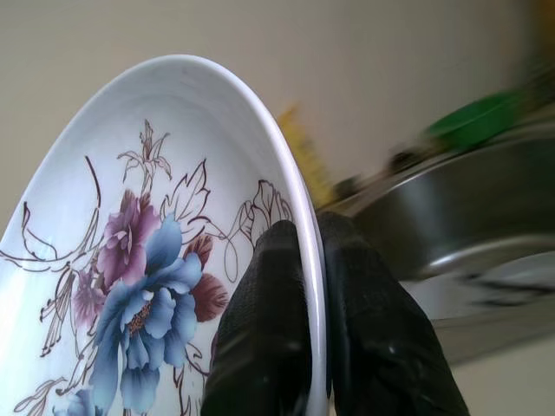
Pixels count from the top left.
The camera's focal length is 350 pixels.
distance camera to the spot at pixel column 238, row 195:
0.120 m
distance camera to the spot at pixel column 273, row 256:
0.071 m
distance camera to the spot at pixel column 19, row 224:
0.181 m
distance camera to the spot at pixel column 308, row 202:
0.077 m
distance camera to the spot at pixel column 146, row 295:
0.137 m
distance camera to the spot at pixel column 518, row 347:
0.188 m
